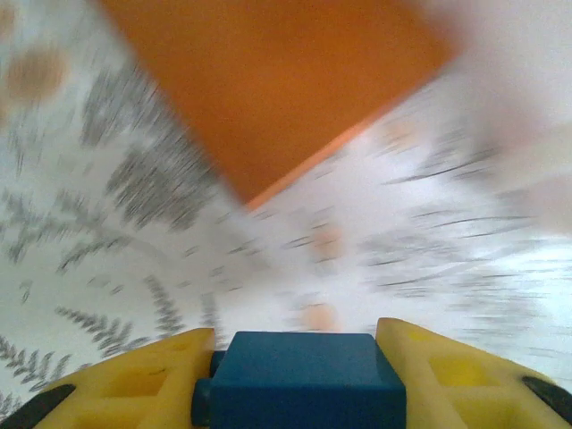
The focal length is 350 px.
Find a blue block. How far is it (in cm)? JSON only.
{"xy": [277, 380], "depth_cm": 6.7}
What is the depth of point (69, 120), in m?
0.17
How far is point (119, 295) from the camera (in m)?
0.16
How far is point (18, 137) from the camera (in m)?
0.17
